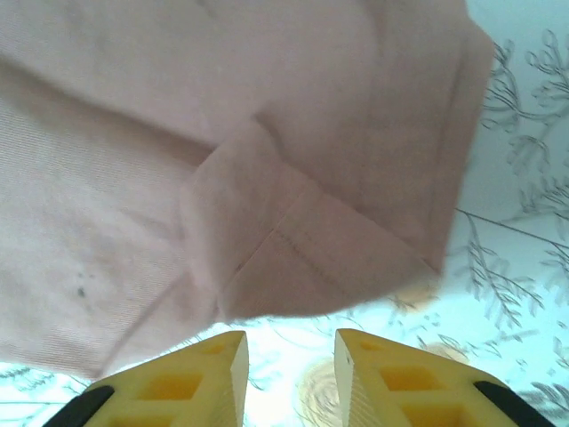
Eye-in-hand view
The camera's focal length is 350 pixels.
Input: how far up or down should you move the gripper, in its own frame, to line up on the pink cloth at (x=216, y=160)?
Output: up: 35 millimeters
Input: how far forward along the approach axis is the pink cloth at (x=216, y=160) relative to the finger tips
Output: ~56 millimeters
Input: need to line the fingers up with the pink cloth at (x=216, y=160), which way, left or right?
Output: left
